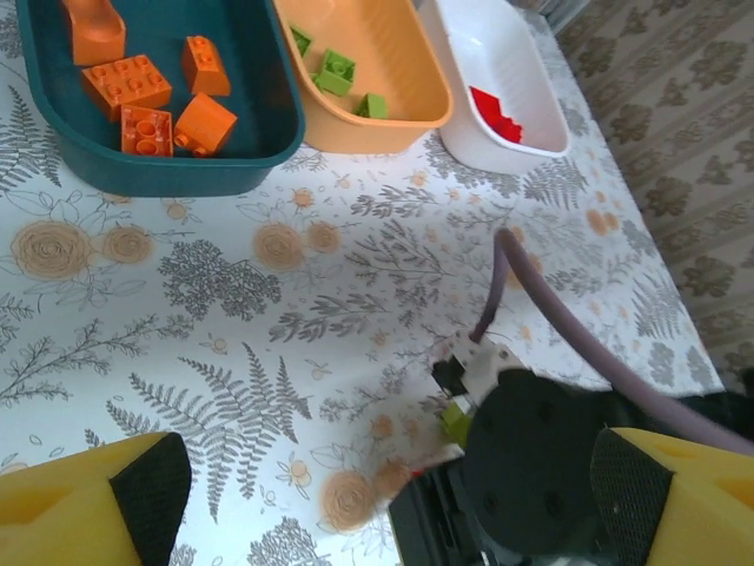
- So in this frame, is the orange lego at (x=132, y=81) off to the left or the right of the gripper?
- Left
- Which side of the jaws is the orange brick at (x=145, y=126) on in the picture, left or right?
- Left
